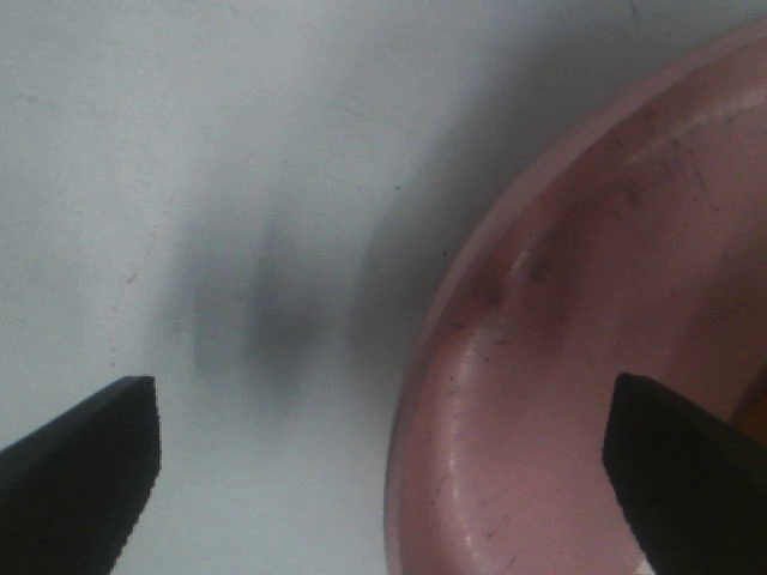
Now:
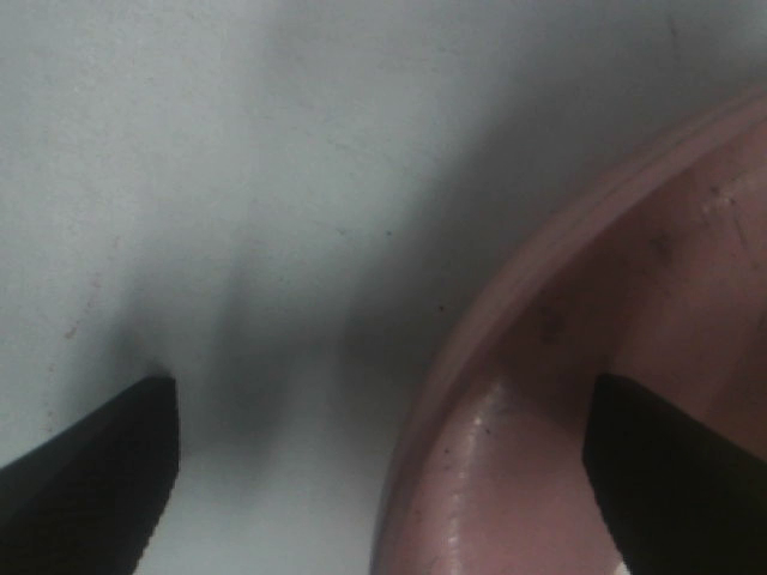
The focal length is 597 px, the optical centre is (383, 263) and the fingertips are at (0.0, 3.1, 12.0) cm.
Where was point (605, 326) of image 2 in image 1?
[582, 263]
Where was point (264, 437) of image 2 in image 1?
[292, 371]
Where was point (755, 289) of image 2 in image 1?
[717, 228]
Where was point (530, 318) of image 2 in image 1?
[518, 256]
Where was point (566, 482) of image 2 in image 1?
[555, 407]
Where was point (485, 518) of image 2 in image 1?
[487, 439]
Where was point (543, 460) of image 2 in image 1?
[533, 383]
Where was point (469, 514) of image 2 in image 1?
[471, 436]
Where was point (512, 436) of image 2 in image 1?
[508, 364]
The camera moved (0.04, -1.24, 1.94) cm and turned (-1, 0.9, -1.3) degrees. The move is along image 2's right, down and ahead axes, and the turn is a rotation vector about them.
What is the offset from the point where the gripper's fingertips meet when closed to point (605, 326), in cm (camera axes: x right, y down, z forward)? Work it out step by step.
In image 1: (582, 263)
Lens distortion: small
Without the rotation = (582, 263) rotated by (1, -0.9, 1.3) degrees = (572, 257)
Shift in y = 257 − 326 = -69 px
Pixels from centre = 257 − 263 = -6 px
Depth = (focal length × move down − pixels from centre × move ahead) ÷ shift = (597 × (-1.24) − (-6) × 1.94) ÷ (-69) = (-740.28 − (-11.64)) ÷ (-69) = -728.64 ÷ (-69) = 10.6 cm
Right of the camera = (x − centre x) × depth ÷ focal length = (605 − 383) × 10.6 ÷ 597 = 3.9 cm
Down from the camera = (y − centre y) × depth ÷ focal length = (326 − 263) × 10.6 ÷ 597 = 1.1 cm
Offset = (right, down, depth) − fingertips = (3.9, 1.1, 10.6) − (0.0, 3.1, 12.0) = (3.9, -2.0, -1.4) cm
Between the fingers? no
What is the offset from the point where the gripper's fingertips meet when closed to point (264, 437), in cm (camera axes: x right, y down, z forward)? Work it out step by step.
In image 1: (292, 371)
Lens distortion: small
Without the rotation = (292, 371) rotated by (1, -0.9, 1.3) degrees = (280, 358)
Shift in y = 358 − 437 = -79 px
Pixels from centre = 358 − 263 = 95 px
Depth = (focal length × move down − pixels from centre × move ahead) ÷ shift = (597 × (-1.24) − 95 × 1.94) ÷ (-79) = (-740.28 − 184.3) ÷ (-79) = -924.58 ÷ (-79) = 11.7 cm
Right of the camera = (x − centre x) × depth ÷ focal length = (264 − 383) × 11.7 ÷ 597 = -2.3 cm
Down from the camera = (y − centre y) × depth ÷ focal length = (437 − 263) × 11.7 ÷ 597 = 3.4 cm
Offset = (right, down, depth) − fingertips = (-2.3, 3.4, 11.7) − (0.0, 3.1, 12.0) = (-2.3, 0.3, -0.3) cm
Between the fingers? maybe
